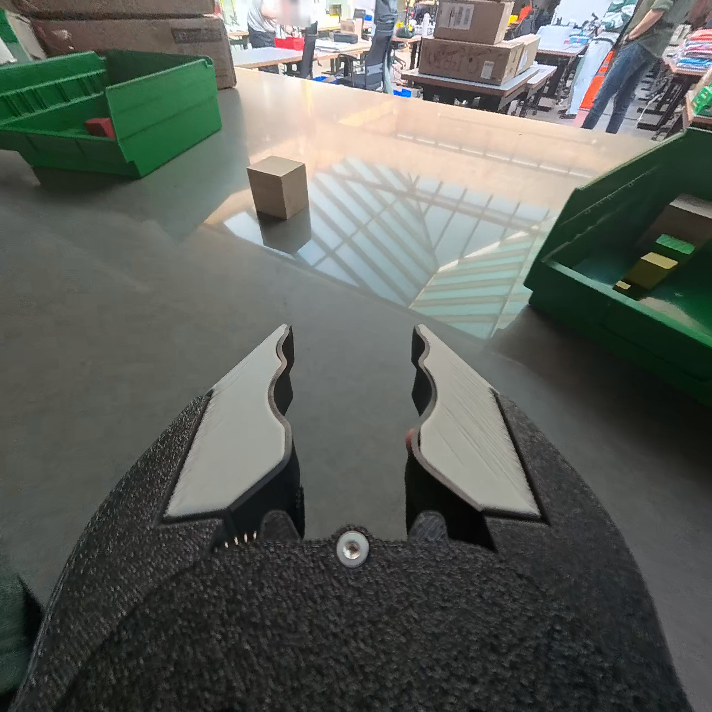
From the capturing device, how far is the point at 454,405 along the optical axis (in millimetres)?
88

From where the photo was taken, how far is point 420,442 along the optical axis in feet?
0.25

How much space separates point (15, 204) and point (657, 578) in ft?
2.31

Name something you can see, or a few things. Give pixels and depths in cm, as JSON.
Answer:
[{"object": "red block", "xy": [101, 126], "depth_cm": 49.4}, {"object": "green block", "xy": [675, 243], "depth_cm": 30.2}, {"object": "yellow block", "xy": [651, 269], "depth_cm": 29.5}, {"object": "green bin", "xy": [624, 269], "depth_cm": 32.4}, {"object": "table", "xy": [115, 308], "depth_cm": 26.9}, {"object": "wooden cube", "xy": [278, 185], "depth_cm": 35.1}]

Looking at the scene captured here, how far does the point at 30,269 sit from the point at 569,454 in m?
0.50

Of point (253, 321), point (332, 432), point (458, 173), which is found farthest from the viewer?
point (458, 173)

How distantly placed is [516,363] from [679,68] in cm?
560.6

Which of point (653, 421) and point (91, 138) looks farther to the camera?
point (91, 138)

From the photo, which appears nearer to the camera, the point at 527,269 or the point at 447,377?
the point at 447,377

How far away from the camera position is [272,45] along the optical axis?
3812 millimetres

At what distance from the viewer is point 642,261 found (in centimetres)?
29.7

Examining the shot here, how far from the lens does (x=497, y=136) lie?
2.045 feet

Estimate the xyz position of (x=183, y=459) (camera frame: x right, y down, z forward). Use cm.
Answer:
(-4.1, 2.5, 7.1)

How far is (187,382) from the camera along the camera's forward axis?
222 mm

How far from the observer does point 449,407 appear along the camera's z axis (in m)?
0.09

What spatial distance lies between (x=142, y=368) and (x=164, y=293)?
91 mm

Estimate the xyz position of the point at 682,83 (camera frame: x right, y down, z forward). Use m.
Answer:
(3.876, -3.237, 3.546)

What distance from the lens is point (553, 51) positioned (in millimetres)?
3879
